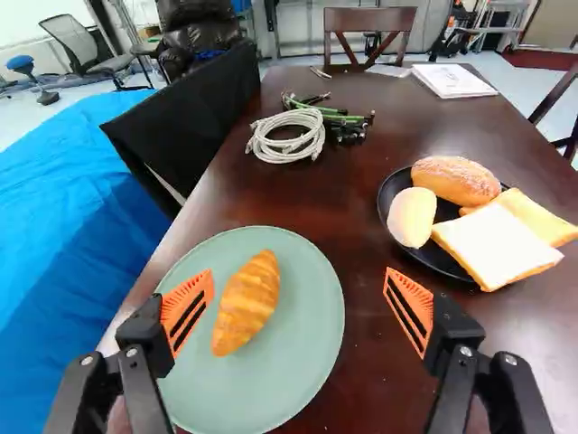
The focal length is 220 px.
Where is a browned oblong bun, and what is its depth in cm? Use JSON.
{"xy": [455, 179], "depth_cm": 34.0}
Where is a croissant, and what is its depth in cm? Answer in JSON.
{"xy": [247, 303], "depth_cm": 25.4}
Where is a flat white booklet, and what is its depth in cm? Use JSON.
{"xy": [452, 79], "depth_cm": 71.0}
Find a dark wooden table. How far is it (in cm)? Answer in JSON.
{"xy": [354, 212], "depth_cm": 38.9}
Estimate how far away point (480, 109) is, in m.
0.598
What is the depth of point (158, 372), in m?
0.113
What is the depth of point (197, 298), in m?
0.153
